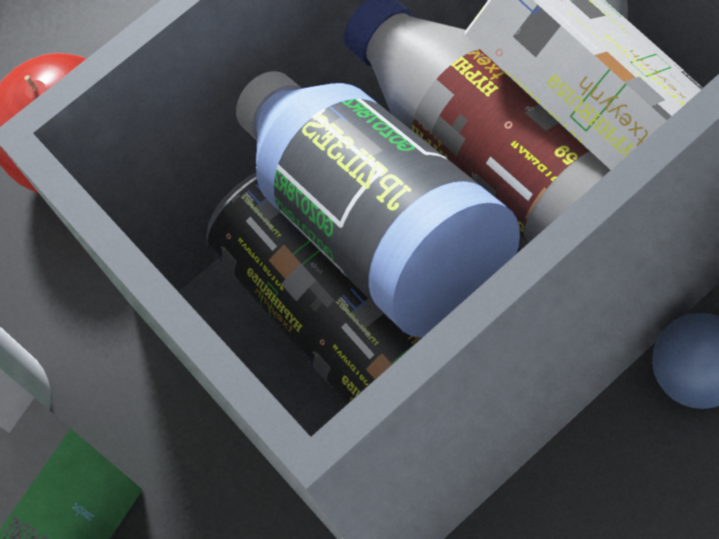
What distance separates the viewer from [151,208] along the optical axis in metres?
0.584

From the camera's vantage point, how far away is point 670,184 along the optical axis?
460mm

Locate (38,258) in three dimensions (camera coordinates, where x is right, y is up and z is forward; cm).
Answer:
(-17.2, 0.6, 67.4)

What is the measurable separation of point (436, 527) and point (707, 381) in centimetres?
13.4

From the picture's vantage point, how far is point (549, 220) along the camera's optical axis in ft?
1.599

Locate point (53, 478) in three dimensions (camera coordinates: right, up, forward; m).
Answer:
(-0.129, -0.088, 0.529)

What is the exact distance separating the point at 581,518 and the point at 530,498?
0.95 inches

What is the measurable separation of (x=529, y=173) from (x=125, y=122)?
0.172 metres

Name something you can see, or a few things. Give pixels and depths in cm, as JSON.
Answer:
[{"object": "ball", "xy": [689, 360], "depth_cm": 54.6}]

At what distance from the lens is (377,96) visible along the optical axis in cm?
65.3

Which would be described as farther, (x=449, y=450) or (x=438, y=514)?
(x=438, y=514)

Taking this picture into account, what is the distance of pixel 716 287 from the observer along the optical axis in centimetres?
60.1

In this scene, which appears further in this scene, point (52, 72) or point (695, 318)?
point (52, 72)

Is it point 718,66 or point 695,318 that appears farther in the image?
point 718,66

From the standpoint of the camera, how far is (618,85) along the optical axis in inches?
18.53

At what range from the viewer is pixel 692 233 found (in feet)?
1.702

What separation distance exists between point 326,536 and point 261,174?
178 mm

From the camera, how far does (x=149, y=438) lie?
618 millimetres
